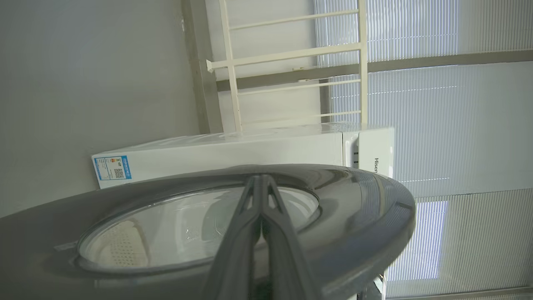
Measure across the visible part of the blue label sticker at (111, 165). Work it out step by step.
Actual size ~ 6.4 cm
Edges: (111, 156), (113, 179)
Size in pixels = sqrt((113 - 111)**2 + (179 - 156)**2) = 23 px
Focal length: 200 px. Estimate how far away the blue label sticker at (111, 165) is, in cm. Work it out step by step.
Depth = focal length * actual size / size in pixels = 200 * 6.4 / 23 = 55.7 cm
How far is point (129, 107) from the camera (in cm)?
66.3
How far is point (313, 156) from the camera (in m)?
0.459
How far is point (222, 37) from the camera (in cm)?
109.5
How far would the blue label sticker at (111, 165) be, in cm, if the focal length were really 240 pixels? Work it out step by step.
Depth = focal length * actual size / size in pixels = 240 * 6.4 / 23 = 66.8 cm
